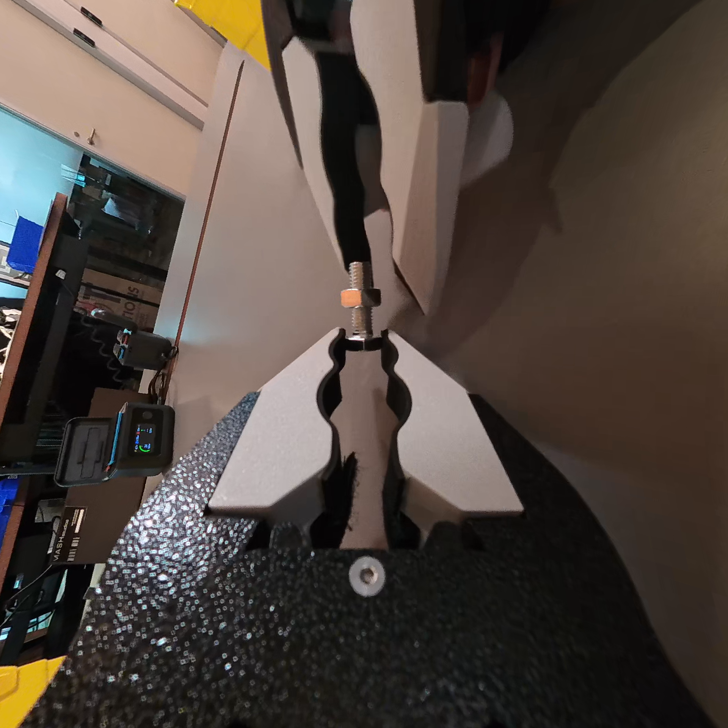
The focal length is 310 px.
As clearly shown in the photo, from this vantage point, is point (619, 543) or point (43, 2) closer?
point (619, 543)

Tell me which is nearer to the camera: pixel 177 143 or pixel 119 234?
pixel 119 234

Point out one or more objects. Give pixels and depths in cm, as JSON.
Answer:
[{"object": "nut", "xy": [360, 298], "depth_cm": 12.7}]

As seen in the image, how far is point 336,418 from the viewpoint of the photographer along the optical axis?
0.174 m

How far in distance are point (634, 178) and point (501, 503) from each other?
0.367ft

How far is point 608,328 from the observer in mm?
96

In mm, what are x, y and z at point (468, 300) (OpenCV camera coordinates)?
(45, -27, 131)

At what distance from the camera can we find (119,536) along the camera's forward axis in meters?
0.462

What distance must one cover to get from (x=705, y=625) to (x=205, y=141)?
0.765 meters

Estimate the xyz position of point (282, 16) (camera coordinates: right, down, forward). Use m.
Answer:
(-0.030, -0.127, 0.112)

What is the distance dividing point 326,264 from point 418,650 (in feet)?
0.670

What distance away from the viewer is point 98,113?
9.833 ft

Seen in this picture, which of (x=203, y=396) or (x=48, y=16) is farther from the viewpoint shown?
(x=48, y=16)

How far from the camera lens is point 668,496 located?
0.080 meters

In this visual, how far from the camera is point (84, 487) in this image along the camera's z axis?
0.452 m

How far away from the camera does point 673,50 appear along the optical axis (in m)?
0.098

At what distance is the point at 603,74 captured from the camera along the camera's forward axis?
11.1cm

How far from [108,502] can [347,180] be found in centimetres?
57.9
